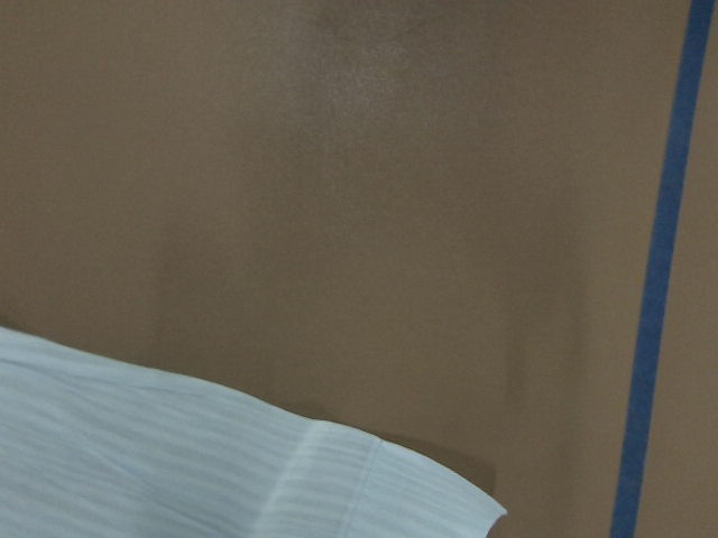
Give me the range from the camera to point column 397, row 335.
I'd say 19.4 cm.

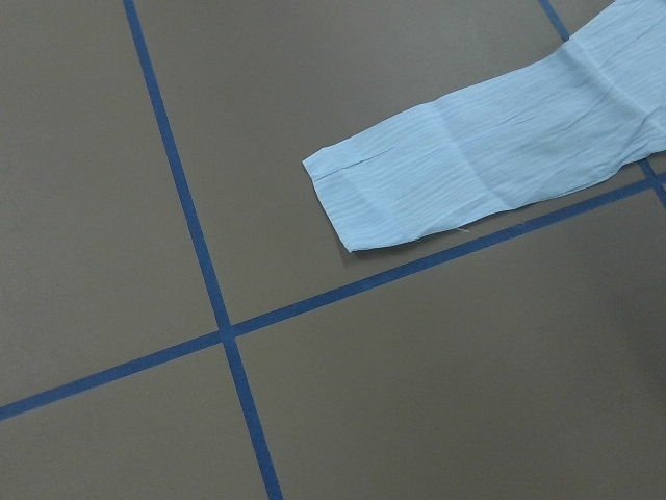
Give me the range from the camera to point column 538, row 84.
I'd say 46.2 cm.

